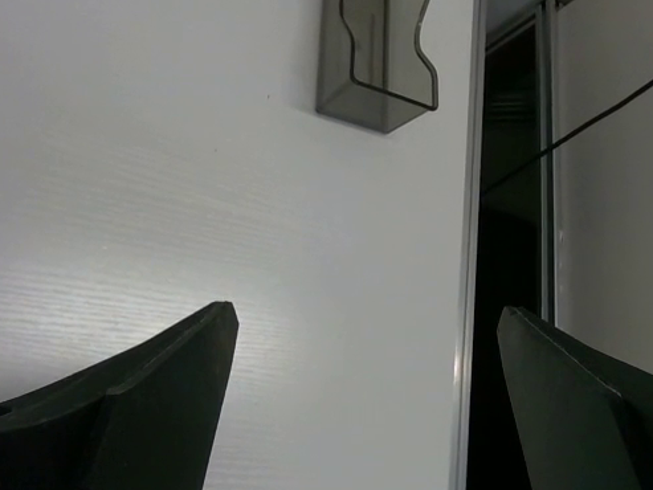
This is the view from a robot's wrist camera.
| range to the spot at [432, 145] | 483 mm |
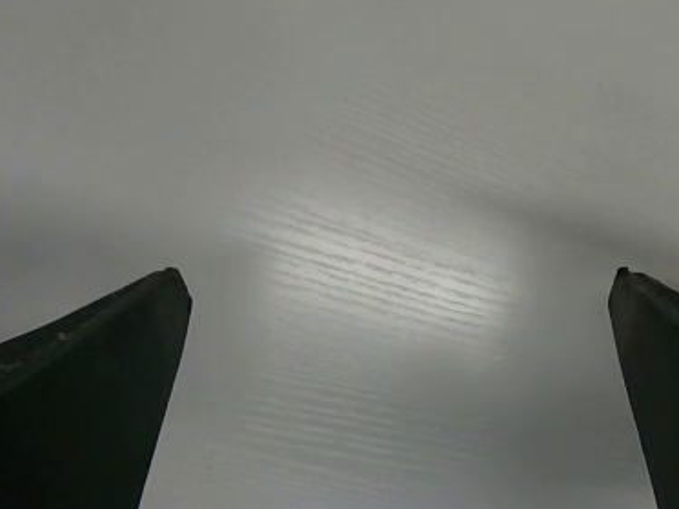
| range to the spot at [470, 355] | 357 mm |
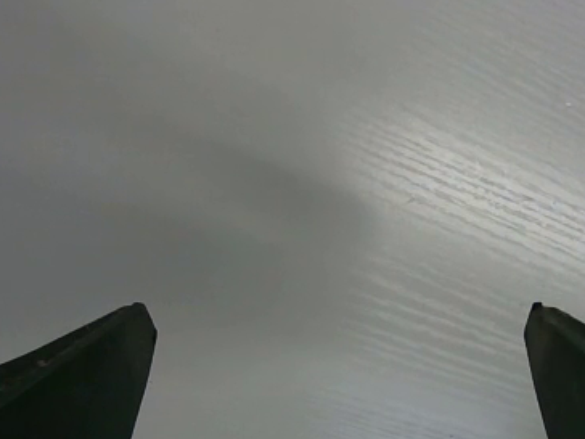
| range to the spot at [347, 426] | 251 mm |
